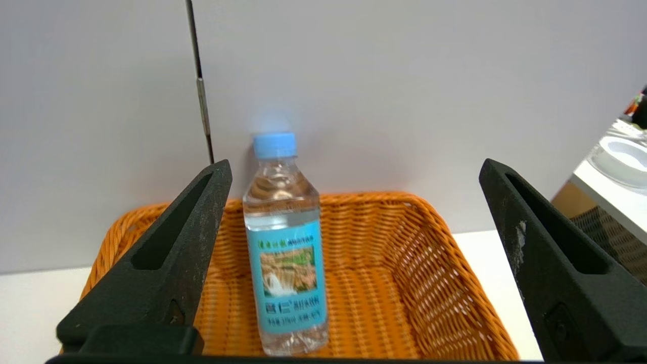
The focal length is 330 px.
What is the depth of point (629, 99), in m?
0.34
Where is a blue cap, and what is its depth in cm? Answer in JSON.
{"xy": [275, 144], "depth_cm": 25.4}
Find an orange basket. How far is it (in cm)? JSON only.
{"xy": [412, 311], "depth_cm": 32.1}
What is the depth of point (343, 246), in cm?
35.0
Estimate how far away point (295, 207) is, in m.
0.24
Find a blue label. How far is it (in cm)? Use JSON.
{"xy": [286, 259], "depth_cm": 24.6}
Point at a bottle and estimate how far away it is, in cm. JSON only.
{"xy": [281, 196], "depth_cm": 24.4}
